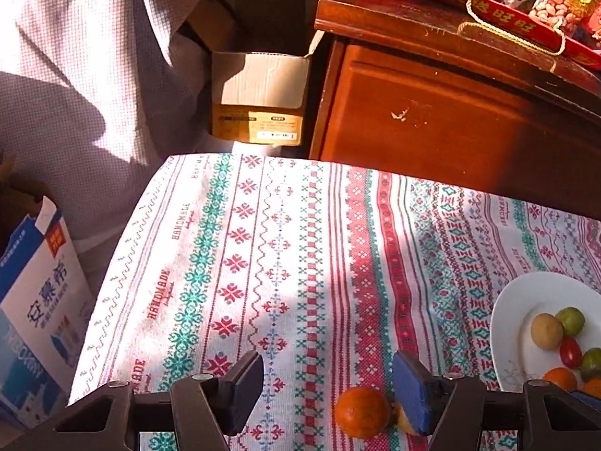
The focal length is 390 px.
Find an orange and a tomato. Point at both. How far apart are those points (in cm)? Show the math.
Orange: pixel (361, 410), depth ≈ 20.5 cm
Tomato: pixel (569, 351), depth ≈ 26.8 cm
Gap in the image plane ≈ 17.8 cm
Depth gap = 26.8 - 20.5 = 6.3 cm
Total distance = √(gap in the image plane² + depth gap²) = √(17.8² + 6.3²) = 18.9 cm
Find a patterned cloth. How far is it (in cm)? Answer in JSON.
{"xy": [321, 266], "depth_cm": 29.9}
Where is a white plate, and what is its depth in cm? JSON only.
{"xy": [532, 295], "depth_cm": 31.3}
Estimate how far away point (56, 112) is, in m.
0.348
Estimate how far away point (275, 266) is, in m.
0.290
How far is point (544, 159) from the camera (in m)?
0.371
